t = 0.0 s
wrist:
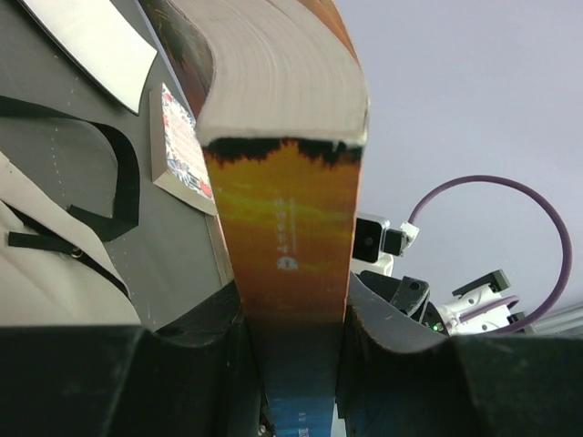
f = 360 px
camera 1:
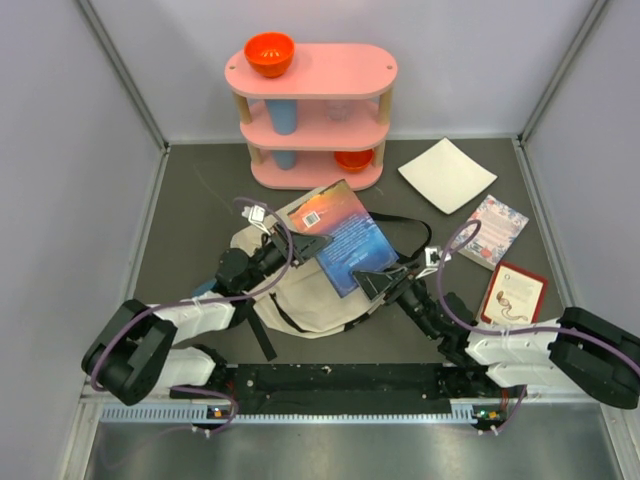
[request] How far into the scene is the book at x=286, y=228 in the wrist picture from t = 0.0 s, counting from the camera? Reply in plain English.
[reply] From the lens, the book at x=286, y=228 in the wrist picture from t = 0.0 s is about 6.8 cm away.
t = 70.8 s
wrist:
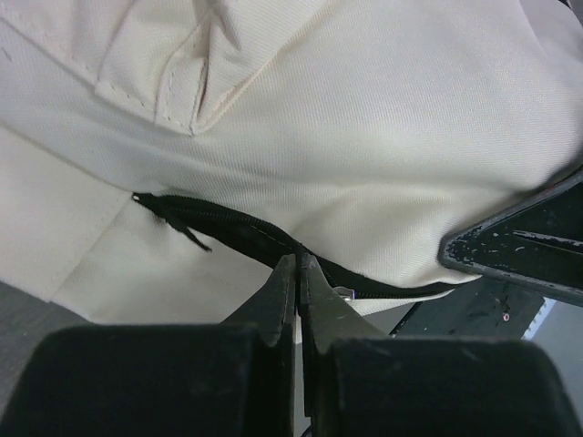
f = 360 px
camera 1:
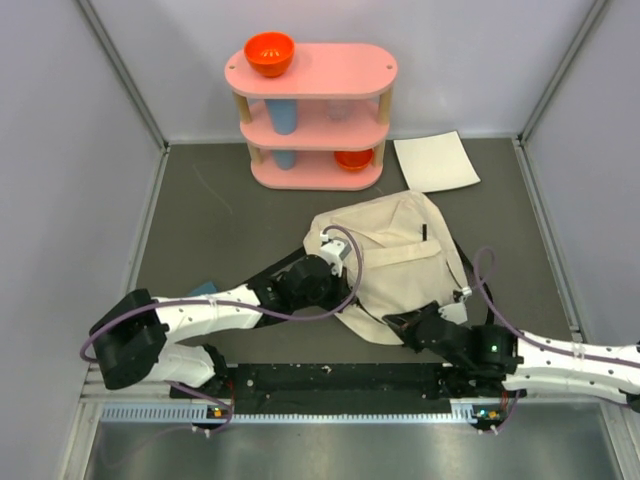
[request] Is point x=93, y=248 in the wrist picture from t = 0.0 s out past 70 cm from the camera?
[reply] Nope.
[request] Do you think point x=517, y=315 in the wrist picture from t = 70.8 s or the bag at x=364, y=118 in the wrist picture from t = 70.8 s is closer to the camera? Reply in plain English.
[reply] Measured from the camera, the closer of point x=517, y=315 in the wrist picture from t = 70.8 s and the bag at x=364, y=118 in the wrist picture from t = 70.8 s is the bag at x=364, y=118 in the wrist picture from t = 70.8 s.
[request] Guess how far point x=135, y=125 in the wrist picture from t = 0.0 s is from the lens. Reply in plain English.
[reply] The camera is separated from point x=135, y=125 in the wrist picture from t = 0.0 s by 50.5 cm.
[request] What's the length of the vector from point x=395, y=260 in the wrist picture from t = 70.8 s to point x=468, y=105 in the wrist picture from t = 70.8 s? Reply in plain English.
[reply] The 3D distance between point x=395, y=260 in the wrist picture from t = 70.8 s and point x=468, y=105 in the wrist picture from t = 70.8 s comes to 8.5 cm.
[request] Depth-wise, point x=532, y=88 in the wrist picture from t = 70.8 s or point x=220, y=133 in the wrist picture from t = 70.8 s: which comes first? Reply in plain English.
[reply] Looking at point x=532, y=88 in the wrist picture from t = 70.8 s and point x=220, y=133 in the wrist picture from t = 70.8 s, the camera sits closer to point x=220, y=133 in the wrist picture from t = 70.8 s.
